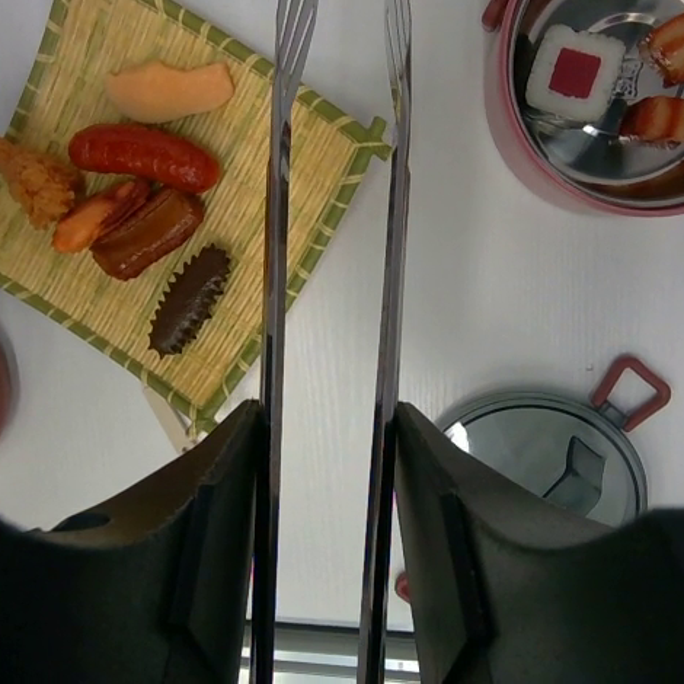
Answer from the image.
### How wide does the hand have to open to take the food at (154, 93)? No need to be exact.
Something like 3 cm.

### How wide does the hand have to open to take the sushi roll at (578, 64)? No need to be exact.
Something like 4 cm.

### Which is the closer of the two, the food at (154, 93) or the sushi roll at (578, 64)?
The sushi roll, by the look of it.

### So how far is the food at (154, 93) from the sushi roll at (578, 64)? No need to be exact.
They're about 23 cm apart.

